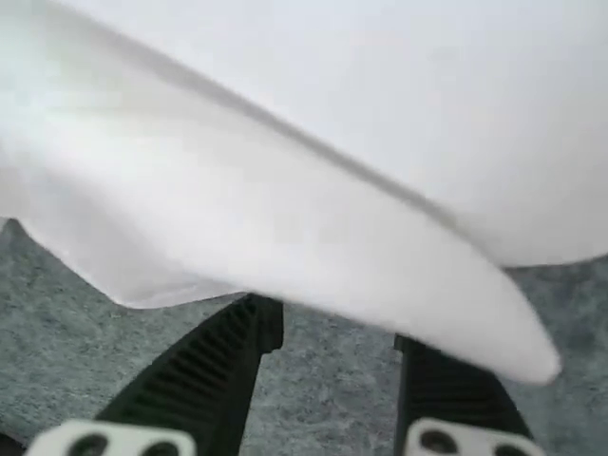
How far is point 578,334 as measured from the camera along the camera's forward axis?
132 millimetres

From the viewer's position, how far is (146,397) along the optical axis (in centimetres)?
8.5

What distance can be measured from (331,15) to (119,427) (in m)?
0.09

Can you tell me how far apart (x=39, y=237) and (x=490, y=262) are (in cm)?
13.5

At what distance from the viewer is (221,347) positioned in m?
0.10

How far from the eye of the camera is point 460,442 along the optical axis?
7.3 centimetres

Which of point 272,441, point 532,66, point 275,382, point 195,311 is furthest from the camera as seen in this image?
point 272,441

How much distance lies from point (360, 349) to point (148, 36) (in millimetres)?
113

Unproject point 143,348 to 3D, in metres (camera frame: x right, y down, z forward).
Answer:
(-0.065, 0.046, 0.166)

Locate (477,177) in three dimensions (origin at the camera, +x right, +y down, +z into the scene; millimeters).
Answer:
(40, -13, 105)

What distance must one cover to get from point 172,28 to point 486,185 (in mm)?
81

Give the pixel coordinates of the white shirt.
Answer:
(332, 143)

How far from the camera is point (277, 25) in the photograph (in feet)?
0.29

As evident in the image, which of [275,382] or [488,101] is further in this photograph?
[275,382]

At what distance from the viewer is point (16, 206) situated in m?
0.13

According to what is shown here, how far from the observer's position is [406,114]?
9.9 cm

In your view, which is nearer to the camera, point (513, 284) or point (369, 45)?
point (369, 45)

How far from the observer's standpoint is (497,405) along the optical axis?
0.09 meters
